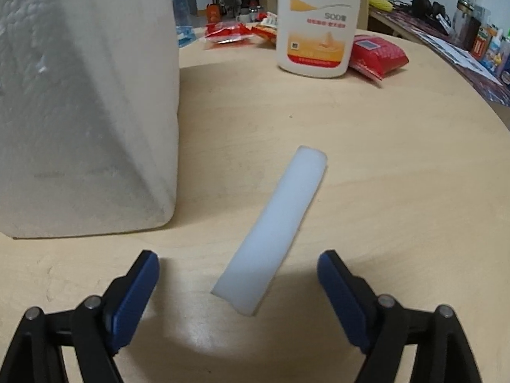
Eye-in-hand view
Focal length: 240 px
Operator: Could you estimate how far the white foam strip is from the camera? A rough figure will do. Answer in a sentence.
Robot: From the lens, the white foam strip is about 123 millimetres away.
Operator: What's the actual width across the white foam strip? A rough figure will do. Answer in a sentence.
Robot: A gripper closing on the white foam strip needs an opening of about 23 millimetres.
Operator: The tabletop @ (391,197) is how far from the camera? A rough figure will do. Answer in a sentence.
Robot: From where the picture was taken, the tabletop is about 138 millimetres away.
